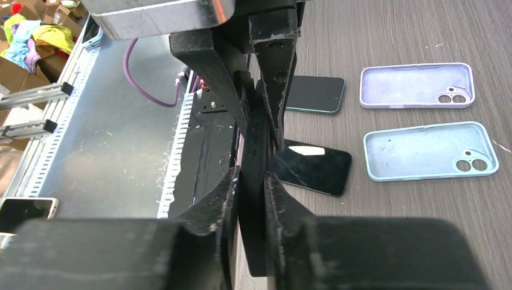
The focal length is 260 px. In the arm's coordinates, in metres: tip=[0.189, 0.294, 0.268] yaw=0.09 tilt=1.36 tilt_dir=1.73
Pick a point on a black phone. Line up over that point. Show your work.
Black phone: pixel (311, 166)
Spot straight below the gripper: (252, 175)
Offset right in the picture ≈ 0.014 m
Offset up in the picture ≈ 0.101 m
Picture right, in the arm's axes = (cos(yaw), sin(yaw)) = (cos(0.09), sin(0.09)) = (0.996, 0.090)
Picture up, in the arm's axes = (-sin(yaw), cos(yaw)) = (-0.090, 0.996)
Move = offset right * picture right + offset up * picture up = 0.014 * (0.996, 0.090) + 0.101 * (-0.090, 0.996) = (0.005, 0.102) m
Target = tip + move = (0.189, 0.294) + (0.005, 0.102) = (0.194, 0.396) m
Distance to move = sqrt(0.005^2 + 0.102^2) = 0.102 m
Lined up before moving (within 0.02 m)? 0.102 >= 0.02, so no
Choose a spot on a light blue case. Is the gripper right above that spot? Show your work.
Light blue case: pixel (443, 150)
Spot straight below the gripper: (252, 175)
Offset right in the picture ≈ 0.193 m
Offset up in the picture ≈ 0.103 m
Picture right, in the arm's axes = (cos(yaw), sin(yaw)) = (cos(0.09), sin(0.09)) = (0.996, 0.090)
Picture up, in the arm's axes = (-sin(yaw), cos(yaw)) = (-0.090, 0.996)
Move = offset right * picture right + offset up * picture up = 0.193 * (0.996, 0.090) + 0.103 * (-0.090, 0.996) = (0.183, 0.120) m
Target = tip + move = (0.189, 0.294) + (0.183, 0.120) = (0.372, 0.414) m
Distance to move = sqrt(0.183^2 + 0.120^2) = 0.219 m
Lined up (within 0.02 m)? 0.219 >= 0.02, so no
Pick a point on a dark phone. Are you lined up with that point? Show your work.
Dark phone: pixel (315, 96)
Spot straight below the gripper: (252, 175)
Offset right in the picture ≈ 0.033 m
Offset up in the picture ≈ 0.227 m
Picture right, in the arm's axes = (cos(yaw), sin(yaw)) = (cos(0.09), sin(0.09)) = (0.996, 0.090)
Picture up, in the arm's axes = (-sin(yaw), cos(yaw)) = (-0.090, 0.996)
Move = offset right * picture right + offset up * picture up = 0.033 * (0.996, 0.090) + 0.227 * (-0.090, 0.996) = (0.012, 0.229) m
Target = tip + move = (0.189, 0.294) + (0.012, 0.229) = (0.201, 0.523) m
Distance to move = sqrt(0.012^2 + 0.229^2) = 0.229 m
Lined up (within 0.02 m)? 0.229 >= 0.02, so no
